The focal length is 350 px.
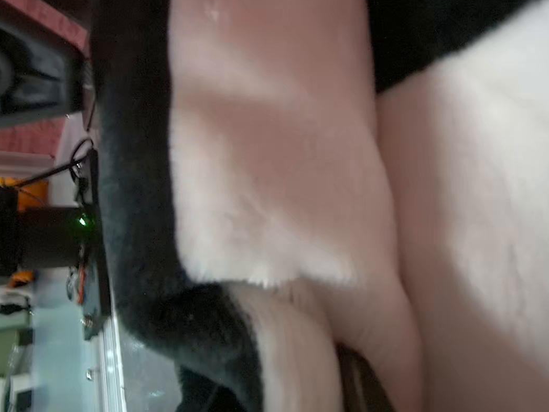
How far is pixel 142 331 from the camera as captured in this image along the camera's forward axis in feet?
0.29

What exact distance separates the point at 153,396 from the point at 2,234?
20.3 cm

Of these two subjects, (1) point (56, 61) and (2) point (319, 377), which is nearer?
(2) point (319, 377)

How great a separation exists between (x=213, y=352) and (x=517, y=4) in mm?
99

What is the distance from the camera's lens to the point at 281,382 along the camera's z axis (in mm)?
72

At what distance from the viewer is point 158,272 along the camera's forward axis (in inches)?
3.35

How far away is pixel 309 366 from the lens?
0.07 m

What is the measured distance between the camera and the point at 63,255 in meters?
0.38

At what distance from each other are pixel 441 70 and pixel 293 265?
6.6cm

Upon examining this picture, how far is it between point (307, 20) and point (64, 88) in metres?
0.07

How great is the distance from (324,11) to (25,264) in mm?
388

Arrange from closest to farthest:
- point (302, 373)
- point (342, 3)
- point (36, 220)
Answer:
point (302, 373) < point (342, 3) < point (36, 220)

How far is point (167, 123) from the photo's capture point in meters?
0.09

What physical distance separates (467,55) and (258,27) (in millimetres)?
56

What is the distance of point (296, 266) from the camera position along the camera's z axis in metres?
0.08

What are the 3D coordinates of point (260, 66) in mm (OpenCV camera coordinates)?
(-3, -33, 88)

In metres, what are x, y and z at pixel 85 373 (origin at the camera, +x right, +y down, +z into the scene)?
(-0.215, 0.175, 0.436)

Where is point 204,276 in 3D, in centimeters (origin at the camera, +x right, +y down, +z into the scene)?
(-1.6, 1.4, 8.3)

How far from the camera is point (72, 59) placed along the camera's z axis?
0.10 metres

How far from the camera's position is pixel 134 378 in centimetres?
31.1

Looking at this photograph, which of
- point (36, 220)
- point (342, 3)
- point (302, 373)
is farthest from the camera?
point (36, 220)

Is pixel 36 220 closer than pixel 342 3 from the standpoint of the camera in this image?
No
